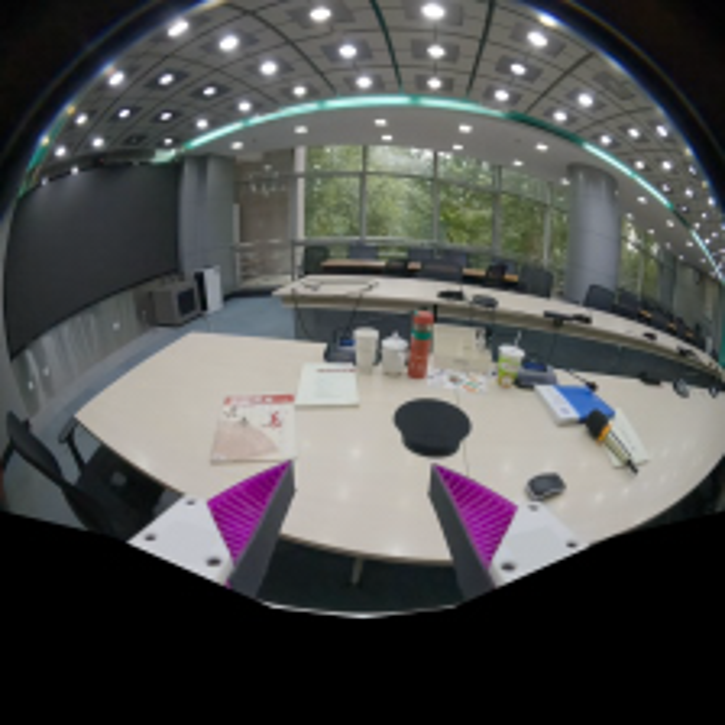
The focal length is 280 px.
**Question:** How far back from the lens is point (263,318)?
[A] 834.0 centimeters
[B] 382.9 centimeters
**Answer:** [B]

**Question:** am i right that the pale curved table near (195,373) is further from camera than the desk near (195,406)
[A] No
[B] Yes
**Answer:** [B]

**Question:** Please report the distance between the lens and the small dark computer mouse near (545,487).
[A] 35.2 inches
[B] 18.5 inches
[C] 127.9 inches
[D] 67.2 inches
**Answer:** [B]

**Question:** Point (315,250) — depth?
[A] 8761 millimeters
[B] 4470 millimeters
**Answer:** [B]

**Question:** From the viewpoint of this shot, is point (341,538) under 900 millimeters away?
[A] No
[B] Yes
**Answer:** [B]

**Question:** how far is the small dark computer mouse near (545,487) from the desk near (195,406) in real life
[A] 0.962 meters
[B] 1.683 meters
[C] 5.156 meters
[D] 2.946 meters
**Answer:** [A]

